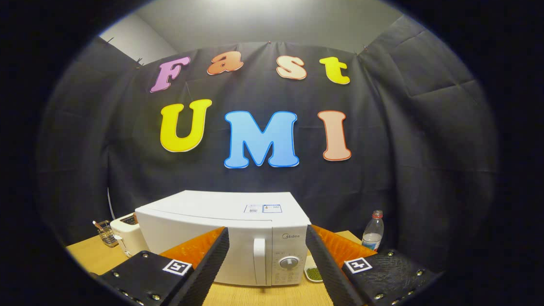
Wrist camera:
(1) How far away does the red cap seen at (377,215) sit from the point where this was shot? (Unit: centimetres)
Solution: Somewhere near 29.7 centimetres.
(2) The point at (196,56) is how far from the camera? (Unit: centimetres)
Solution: Close to 79.2 centimetres.
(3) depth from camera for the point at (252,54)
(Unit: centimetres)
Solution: Somewhere near 79.4 centimetres.
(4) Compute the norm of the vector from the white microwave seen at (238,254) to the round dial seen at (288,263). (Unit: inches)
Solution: Best guess: 3.9 inches.
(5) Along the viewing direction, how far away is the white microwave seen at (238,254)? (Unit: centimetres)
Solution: That's 23.4 centimetres.
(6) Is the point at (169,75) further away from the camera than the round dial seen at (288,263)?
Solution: Yep
